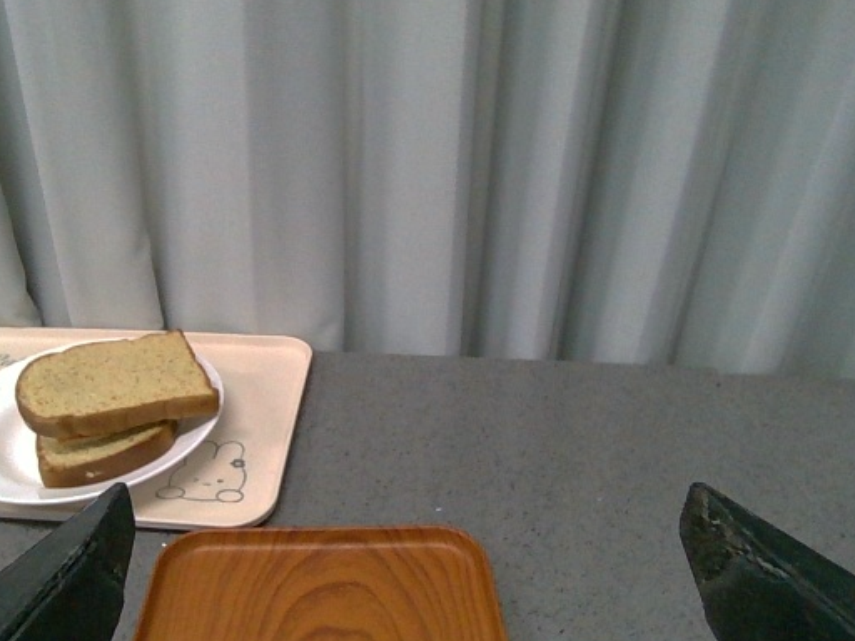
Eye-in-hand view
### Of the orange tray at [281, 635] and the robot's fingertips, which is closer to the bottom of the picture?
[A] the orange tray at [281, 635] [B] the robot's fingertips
A

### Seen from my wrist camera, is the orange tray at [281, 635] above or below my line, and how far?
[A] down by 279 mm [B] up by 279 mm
A

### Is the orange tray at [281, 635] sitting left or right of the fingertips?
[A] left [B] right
A

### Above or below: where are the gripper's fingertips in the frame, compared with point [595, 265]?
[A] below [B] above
A

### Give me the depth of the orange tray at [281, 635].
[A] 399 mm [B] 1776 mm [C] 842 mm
A

